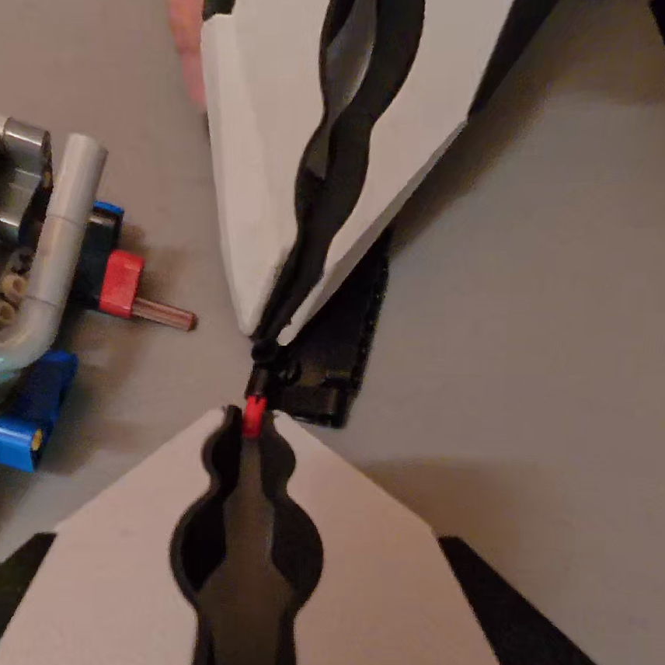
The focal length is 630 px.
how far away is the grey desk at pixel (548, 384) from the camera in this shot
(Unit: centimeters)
The depth is 17.5 centimeters.
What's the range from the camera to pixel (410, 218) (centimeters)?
Looks like 19.4 centimeters.
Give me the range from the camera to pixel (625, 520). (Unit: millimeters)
That's 160 millimeters.
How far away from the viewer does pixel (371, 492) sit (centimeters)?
Maybe 10.5 centimeters.
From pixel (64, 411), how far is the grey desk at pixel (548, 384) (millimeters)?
About 125 millimeters.
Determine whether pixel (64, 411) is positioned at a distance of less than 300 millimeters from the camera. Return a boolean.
True
